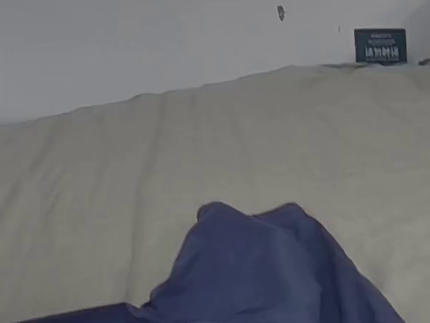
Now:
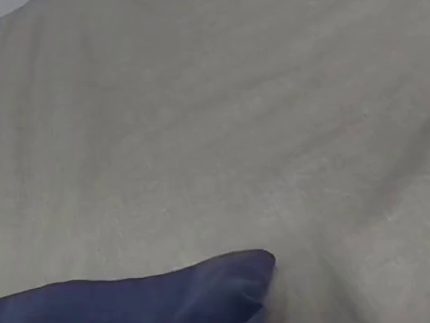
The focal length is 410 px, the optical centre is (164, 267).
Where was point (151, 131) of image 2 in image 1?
[391, 266]
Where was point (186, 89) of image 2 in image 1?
[411, 241]
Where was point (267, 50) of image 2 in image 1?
out of view
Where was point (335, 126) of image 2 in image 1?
out of view
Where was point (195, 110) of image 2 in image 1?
[421, 260]
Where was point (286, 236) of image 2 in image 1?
out of view
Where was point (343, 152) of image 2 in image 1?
out of view
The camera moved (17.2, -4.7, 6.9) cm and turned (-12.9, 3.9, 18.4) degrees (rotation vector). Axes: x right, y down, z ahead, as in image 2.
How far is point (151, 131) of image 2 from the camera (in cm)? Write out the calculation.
Same point in image 1: (391, 266)
Lens distortion: too large to triangulate
Estimated depth ~ 27.1 cm
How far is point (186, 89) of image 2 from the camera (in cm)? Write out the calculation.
Same point in image 1: (411, 241)
Lens distortion: too large to triangulate
Estimated depth ~ 28.6 cm
